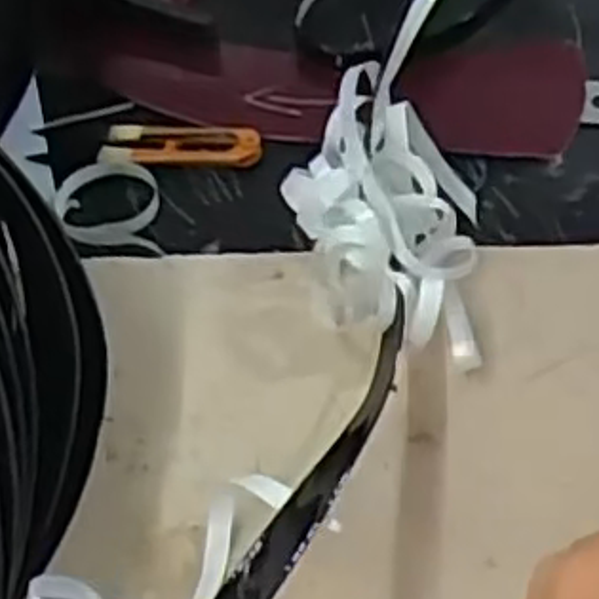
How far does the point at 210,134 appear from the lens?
50.8 centimetres

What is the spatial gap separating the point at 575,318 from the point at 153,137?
0.700 feet

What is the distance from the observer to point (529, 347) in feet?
1.33

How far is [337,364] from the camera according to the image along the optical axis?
40.5 cm

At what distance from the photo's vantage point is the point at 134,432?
1.293ft

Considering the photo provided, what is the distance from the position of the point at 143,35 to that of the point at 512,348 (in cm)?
25.5

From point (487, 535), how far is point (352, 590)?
0.161ft

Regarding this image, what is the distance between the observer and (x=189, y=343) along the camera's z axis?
0.42 meters

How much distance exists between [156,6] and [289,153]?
10.7cm

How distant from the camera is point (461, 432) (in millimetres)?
385

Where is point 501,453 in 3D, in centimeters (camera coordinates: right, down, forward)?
(7.1, 5.4, 38.0)

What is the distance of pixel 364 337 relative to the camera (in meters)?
0.40

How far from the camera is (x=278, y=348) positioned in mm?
415

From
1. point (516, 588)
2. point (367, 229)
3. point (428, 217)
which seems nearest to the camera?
point (516, 588)

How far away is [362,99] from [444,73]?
3.02 inches

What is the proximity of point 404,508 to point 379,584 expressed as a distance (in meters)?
0.03

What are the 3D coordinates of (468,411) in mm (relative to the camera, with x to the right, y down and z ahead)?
(61, 40, 389)

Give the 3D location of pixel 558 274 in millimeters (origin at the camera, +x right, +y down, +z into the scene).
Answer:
(99, -9, 421)

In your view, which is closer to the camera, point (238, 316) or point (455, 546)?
point (455, 546)

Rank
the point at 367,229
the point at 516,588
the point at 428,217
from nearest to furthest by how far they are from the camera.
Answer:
the point at 516,588 < the point at 367,229 < the point at 428,217

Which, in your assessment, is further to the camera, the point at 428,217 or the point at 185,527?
the point at 428,217

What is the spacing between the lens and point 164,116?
51.8 cm
